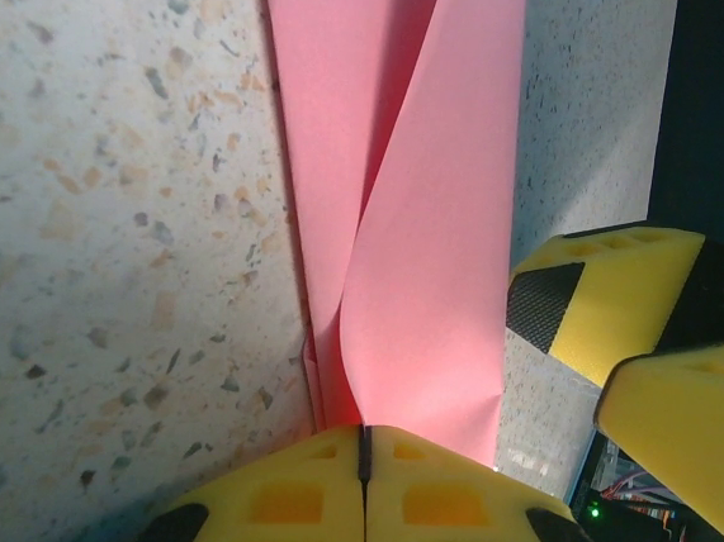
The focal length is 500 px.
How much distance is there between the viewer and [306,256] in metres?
0.082

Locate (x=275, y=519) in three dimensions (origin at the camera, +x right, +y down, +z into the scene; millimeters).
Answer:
(-12, 35, 69)

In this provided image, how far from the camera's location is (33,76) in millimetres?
47

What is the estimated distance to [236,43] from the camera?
2.56 inches

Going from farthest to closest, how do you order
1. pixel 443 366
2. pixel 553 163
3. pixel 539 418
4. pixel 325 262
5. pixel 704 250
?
pixel 539 418, pixel 553 163, pixel 704 250, pixel 443 366, pixel 325 262

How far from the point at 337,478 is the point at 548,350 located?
0.100 metres

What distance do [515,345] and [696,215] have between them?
1.624 feet

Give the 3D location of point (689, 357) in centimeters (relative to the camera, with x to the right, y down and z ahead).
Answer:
(6.1, 1.6, 9.1)

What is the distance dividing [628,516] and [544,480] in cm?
17.4

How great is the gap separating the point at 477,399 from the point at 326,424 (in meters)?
0.056

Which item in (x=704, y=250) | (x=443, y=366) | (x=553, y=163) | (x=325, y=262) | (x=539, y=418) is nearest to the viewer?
(x=325, y=262)

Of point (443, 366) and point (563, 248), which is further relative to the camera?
point (563, 248)

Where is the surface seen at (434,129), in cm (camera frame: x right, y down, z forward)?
(1.5, -2.9, 10.1)

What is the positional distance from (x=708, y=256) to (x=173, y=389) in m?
0.155

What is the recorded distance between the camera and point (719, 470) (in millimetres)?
83

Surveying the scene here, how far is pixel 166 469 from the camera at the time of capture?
2.66 inches

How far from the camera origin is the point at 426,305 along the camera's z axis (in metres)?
0.110

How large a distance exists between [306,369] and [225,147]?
42mm

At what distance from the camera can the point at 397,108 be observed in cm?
9.2

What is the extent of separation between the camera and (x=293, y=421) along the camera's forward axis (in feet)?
0.292

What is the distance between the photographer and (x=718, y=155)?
0.526 meters

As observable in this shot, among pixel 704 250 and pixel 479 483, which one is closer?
pixel 479 483

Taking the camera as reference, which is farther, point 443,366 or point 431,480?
point 443,366
